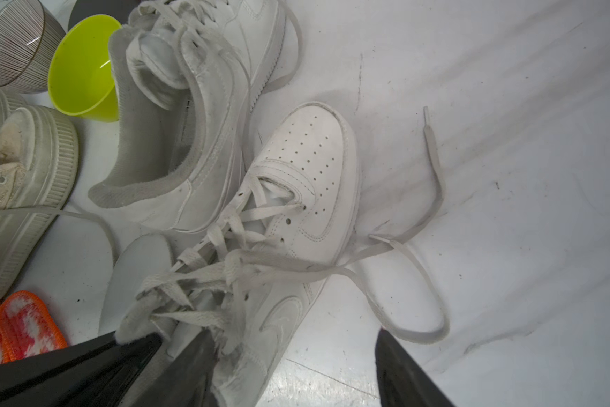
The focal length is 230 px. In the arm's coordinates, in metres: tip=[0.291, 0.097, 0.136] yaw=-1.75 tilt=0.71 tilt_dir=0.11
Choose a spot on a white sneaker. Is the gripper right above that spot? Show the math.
White sneaker: pixel (195, 54)
Spot straight below the gripper: (328, 299)
Offset right in the image ≈ -0.074 m
Offset up in the image ≈ 0.158 m
Image right, in the arm's axes = (cos(yaw), sin(yaw)) = (cos(-1.75), sin(-1.75)) = (-0.178, -0.984)
Image up, in the arm's axes = (-sin(yaw), cos(yaw)) = (0.984, -0.178)
Move = offset right × image right + offset up × image up = -0.074 × (-0.178, -0.984) + 0.158 × (0.984, -0.178) = (0.169, 0.045) m
Goal = tip + move = (0.291, 0.097) + (0.169, 0.045) = (0.460, 0.142) m
Distance to move = √(0.169² + 0.045²) = 0.175 m
Lined up (within 0.02 m)? 0.175 ≥ 0.02, so no
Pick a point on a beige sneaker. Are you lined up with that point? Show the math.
Beige sneaker: pixel (23, 166)
Spot straight below the gripper: (328, 299)
Offset right in the image ≈ -0.341 m
Offset up in the image ≈ 0.127 m
Image right, in the arm's axes = (cos(yaw), sin(yaw)) = (cos(-1.75), sin(-1.75)) = (-0.178, -0.984)
Image up, in the arm's axes = (-sin(yaw), cos(yaw)) = (0.984, -0.178)
Move = offset right × image right + offset up × image up = -0.341 × (-0.178, -0.984) + 0.127 × (0.984, -0.178) = (0.186, 0.313) m
Goal = tip + move = (0.291, 0.097) + (0.186, 0.313) = (0.477, 0.410) m
Distance to move = √(0.186² + 0.313²) = 0.364 m
Lined up (within 0.02 m)? 0.364 ≥ 0.02, so no
